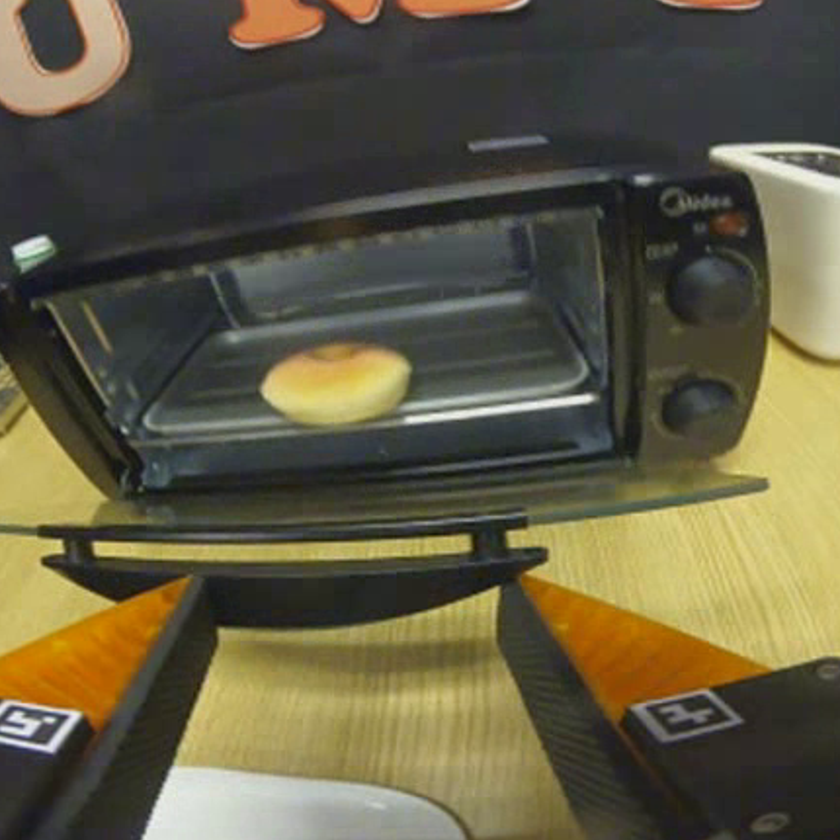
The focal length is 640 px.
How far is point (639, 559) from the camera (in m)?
0.25
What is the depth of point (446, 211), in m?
0.24
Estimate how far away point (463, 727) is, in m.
0.19
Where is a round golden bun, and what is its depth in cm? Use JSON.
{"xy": [338, 385], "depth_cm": 29.3}
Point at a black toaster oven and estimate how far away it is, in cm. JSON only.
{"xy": [546, 376], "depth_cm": 30.1}
